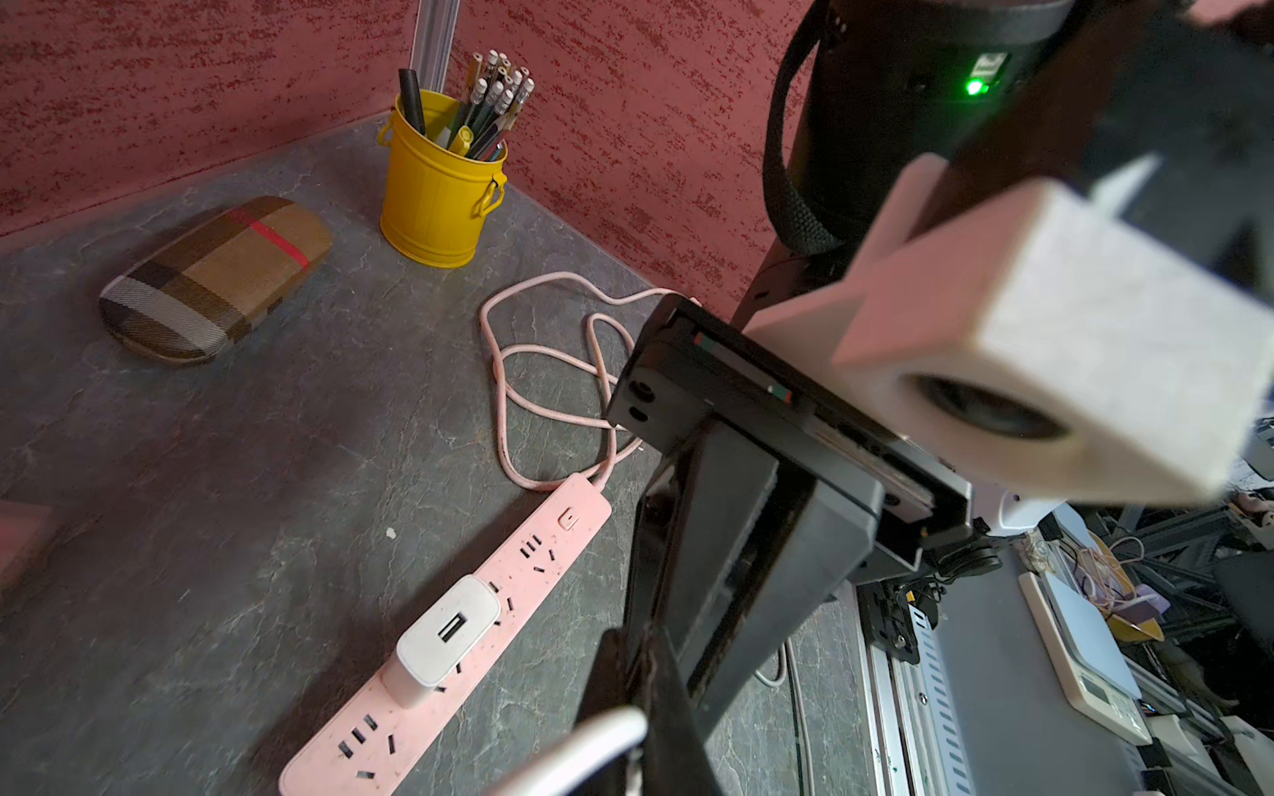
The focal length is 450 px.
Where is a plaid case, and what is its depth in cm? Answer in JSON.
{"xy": [215, 276], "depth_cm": 29.6}
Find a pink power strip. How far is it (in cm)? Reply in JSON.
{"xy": [531, 564], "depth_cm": 30.3}
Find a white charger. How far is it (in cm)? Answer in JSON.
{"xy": [448, 631], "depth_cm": 20.7}
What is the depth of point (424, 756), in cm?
24.4
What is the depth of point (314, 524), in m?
0.279
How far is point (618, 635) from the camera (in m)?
0.090
